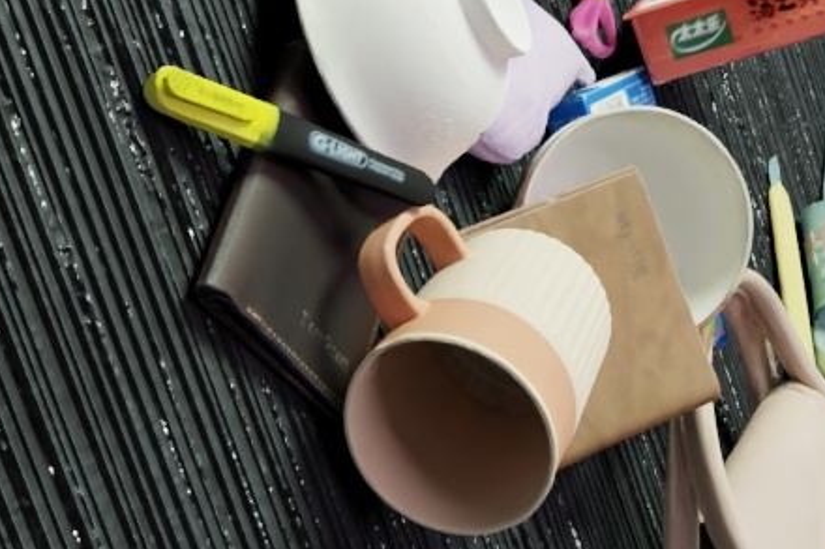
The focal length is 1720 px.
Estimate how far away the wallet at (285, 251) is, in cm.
67.1
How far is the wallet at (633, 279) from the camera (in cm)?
76.6
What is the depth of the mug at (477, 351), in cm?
67.7
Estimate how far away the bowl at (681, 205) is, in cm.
81.4
